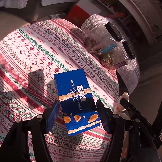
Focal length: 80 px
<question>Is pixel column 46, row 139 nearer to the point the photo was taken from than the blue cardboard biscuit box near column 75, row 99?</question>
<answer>no</answer>
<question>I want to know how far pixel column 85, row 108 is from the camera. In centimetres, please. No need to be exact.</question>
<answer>11 centimetres</answer>
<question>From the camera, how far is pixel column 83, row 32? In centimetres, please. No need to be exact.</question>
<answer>35 centimetres</answer>
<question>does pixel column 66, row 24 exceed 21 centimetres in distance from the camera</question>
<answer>yes</answer>
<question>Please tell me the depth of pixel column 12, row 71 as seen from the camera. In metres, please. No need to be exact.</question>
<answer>0.15 metres</answer>
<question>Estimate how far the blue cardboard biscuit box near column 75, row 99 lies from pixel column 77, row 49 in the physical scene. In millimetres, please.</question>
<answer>245 millimetres</answer>
